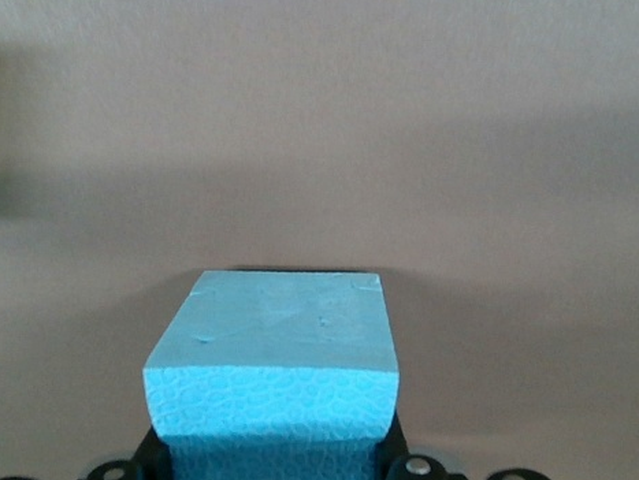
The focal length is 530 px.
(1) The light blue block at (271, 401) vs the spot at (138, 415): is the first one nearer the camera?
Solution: Yes.
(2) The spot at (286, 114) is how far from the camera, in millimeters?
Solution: 174 millimeters.
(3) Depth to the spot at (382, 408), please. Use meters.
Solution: 0.125 meters.
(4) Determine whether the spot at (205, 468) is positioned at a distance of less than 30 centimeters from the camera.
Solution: Yes.
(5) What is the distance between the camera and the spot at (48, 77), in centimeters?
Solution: 17.1 centimeters.
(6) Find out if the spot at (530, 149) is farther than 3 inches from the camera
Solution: Yes.
